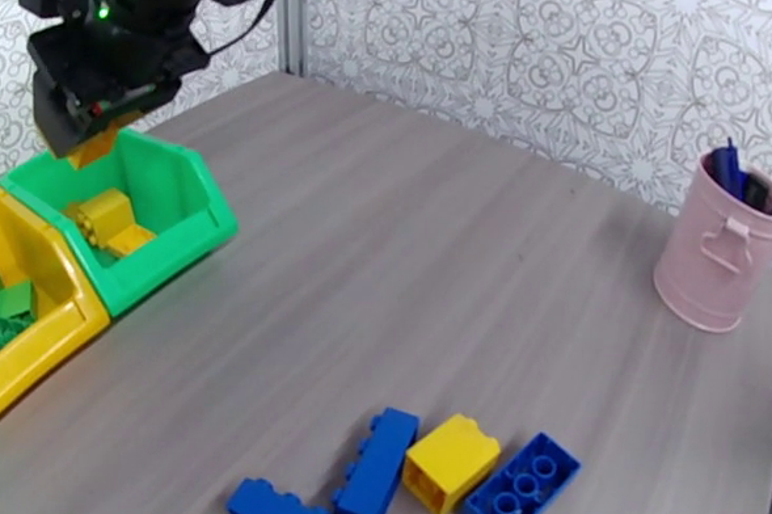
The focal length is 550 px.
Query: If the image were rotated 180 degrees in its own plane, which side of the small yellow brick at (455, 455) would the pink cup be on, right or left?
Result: left
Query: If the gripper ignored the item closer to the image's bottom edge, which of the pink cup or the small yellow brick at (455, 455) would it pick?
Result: the pink cup
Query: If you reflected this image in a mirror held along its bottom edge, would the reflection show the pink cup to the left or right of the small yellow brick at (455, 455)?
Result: right
